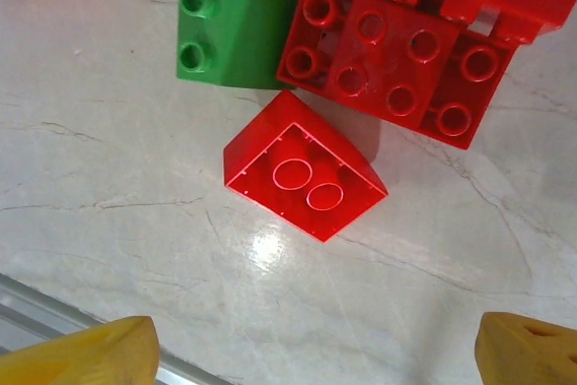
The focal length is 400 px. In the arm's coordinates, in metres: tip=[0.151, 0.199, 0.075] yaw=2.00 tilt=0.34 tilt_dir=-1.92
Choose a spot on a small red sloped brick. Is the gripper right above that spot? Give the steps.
Small red sloped brick: pixel (305, 180)
Spot straight below the gripper: (356, 240)
Error right in the image ≈ -0.014 m
Error up in the image ≈ 0.029 m
Image right, in the arm's axes = (cos(yaw), sin(yaw)) = (cos(2.00), sin(2.00)) = (-0.416, 0.909)
Image up, in the arm's axes = (-sin(yaw), cos(yaw)) = (-0.909, -0.416)
Move = error right · image right + error up · image up = -0.014 · (-0.416, 0.909) + 0.029 · (-0.909, -0.416) = (-0.021, -0.025) m
New position = tip + move = (0.151, 0.199) + (-0.021, -0.025) = (0.130, 0.174) m
Distance to move = √((-0.021)² + (-0.025)²) = 0.033 m
Lined up (within 0.02 m)? 0.033 ≥ 0.02, so no
